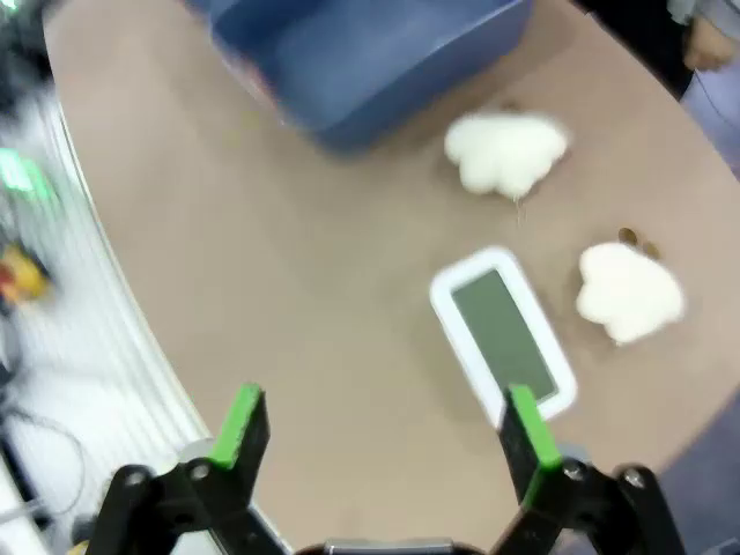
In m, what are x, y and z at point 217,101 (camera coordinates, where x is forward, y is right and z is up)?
(0.412, -0.169, 0.204)

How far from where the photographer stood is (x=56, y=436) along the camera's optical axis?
1.913ft

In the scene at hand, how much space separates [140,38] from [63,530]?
90.0 centimetres

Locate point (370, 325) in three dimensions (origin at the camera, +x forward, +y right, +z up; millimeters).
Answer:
(361, 0, -34)

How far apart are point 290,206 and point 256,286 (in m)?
0.081

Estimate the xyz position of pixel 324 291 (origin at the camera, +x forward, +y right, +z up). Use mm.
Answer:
(370, -41, -5)

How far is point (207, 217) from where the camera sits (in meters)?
0.397

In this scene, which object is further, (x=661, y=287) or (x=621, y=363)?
(x=621, y=363)

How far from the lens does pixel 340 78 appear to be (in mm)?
383

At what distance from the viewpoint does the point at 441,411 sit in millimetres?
347

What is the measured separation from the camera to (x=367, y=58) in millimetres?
381

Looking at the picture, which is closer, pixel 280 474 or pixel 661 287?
pixel 661 287

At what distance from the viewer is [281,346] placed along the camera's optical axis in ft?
1.222

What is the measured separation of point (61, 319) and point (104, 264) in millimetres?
146

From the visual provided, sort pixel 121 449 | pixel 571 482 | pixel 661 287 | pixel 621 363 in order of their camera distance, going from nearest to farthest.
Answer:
pixel 571 482
pixel 661 287
pixel 621 363
pixel 121 449

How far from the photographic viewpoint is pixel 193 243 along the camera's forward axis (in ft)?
1.302

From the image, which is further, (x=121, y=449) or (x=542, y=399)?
(x=121, y=449)

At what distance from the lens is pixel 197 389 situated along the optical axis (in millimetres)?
382

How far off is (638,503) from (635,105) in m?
0.405

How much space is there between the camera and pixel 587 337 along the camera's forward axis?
329 mm

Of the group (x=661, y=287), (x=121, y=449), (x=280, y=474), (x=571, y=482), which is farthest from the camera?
(x=121, y=449)

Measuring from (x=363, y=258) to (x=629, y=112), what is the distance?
0.303 m

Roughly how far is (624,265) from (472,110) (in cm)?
19.5
